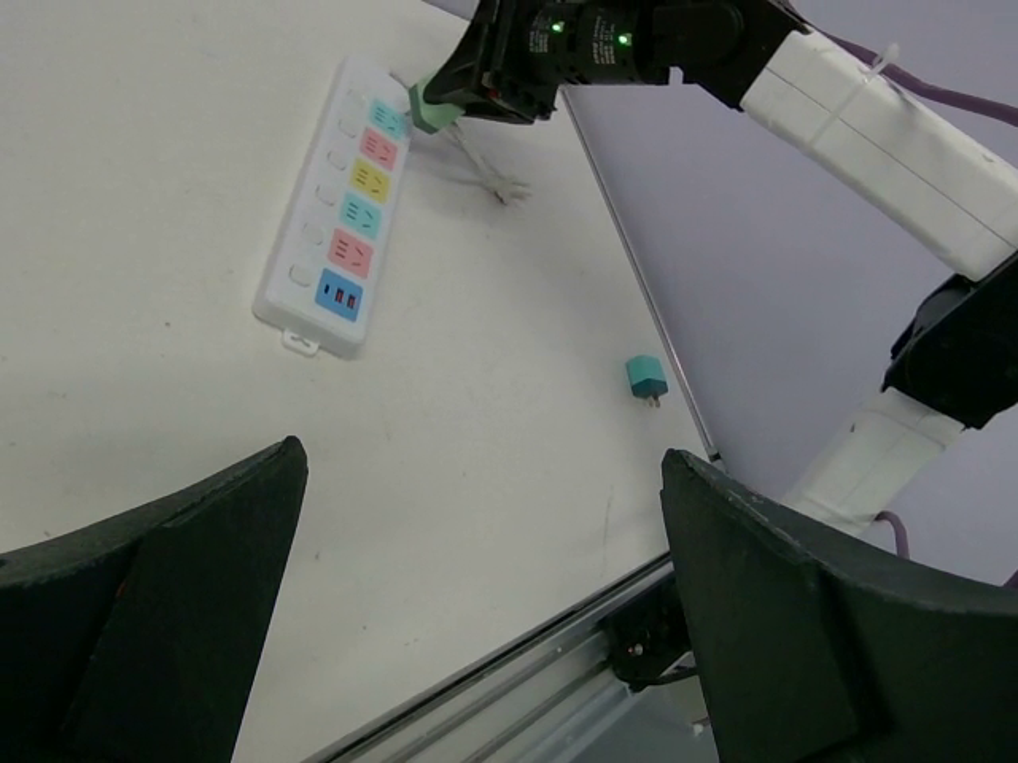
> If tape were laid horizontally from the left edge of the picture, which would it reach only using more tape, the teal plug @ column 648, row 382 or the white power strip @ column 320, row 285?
the teal plug
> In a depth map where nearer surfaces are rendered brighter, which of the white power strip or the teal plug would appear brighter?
the white power strip
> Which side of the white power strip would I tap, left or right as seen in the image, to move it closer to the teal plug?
left
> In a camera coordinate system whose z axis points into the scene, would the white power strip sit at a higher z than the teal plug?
no
